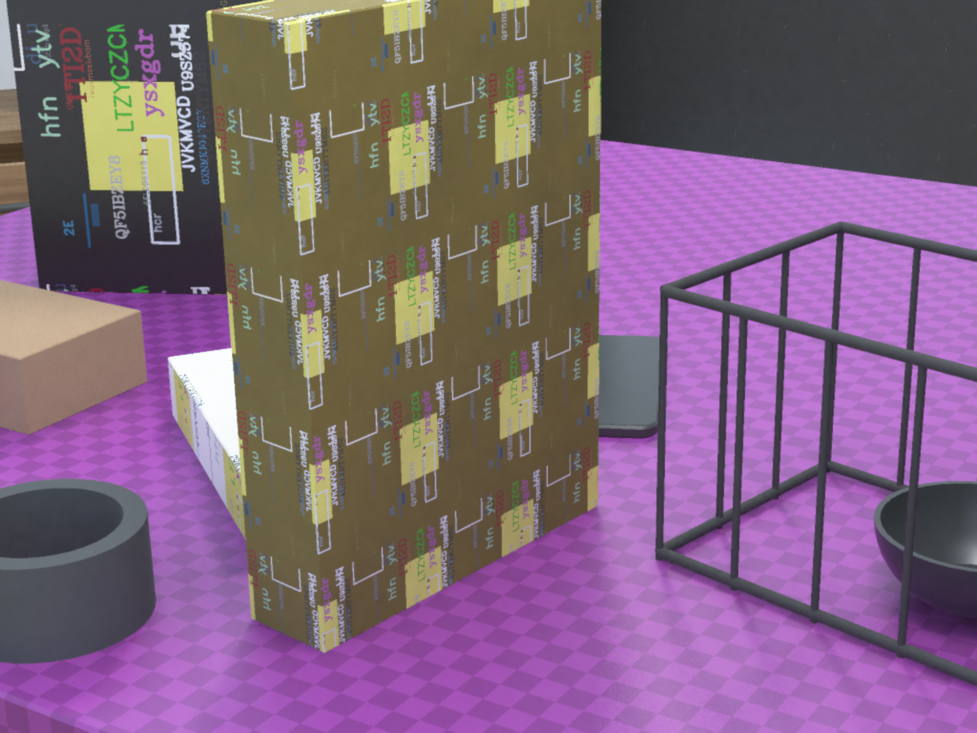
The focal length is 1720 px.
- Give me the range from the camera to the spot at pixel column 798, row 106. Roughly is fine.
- 107 inches
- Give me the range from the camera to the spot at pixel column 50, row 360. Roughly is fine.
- 41 inches
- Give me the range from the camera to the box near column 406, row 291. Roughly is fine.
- 31 inches
